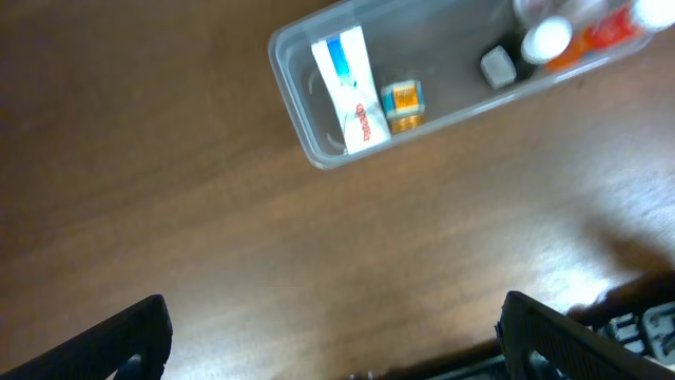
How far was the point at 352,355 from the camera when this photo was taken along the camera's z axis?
43.4 cm

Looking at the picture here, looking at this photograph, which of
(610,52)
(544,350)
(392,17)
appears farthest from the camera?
(392,17)

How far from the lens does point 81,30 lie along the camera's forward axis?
0.418m

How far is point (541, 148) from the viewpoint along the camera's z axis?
40.1 cm

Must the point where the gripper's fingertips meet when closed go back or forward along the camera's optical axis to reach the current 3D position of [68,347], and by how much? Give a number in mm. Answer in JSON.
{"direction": "back", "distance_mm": 30}

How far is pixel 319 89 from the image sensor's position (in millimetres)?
409

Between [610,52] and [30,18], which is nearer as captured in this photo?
[610,52]

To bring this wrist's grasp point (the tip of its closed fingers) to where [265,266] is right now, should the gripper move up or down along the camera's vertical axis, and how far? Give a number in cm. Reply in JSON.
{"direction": "down", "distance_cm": 6.1}

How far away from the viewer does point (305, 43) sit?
13.29 inches

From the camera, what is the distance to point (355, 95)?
0.352 m

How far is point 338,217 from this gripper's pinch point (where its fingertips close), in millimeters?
325

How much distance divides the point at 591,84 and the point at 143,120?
21.11 inches

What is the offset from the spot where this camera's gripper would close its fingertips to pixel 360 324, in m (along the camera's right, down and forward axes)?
(0.028, 0.134, 0.335)

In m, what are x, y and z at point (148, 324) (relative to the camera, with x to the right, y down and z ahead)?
(-0.048, 0.033, 0.085)

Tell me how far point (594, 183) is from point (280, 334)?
0.425 meters

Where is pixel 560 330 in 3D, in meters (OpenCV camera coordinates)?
(0.046, 0.029, 0.071)

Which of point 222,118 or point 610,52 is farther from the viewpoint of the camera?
point 222,118

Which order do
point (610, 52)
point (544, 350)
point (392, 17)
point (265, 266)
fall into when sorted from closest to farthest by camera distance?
point (544, 350), point (610, 52), point (392, 17), point (265, 266)

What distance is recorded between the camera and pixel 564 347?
0.069 meters

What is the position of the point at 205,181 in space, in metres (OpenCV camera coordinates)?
(-0.166, -0.012, 0.425)

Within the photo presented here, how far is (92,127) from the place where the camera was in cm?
42.8

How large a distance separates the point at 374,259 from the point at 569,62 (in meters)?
0.294

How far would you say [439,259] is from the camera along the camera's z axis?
16.46 inches

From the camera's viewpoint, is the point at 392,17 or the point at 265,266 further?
the point at 265,266

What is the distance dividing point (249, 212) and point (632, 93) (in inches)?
18.55

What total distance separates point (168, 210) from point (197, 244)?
5.7 cm

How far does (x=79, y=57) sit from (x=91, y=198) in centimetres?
17.7
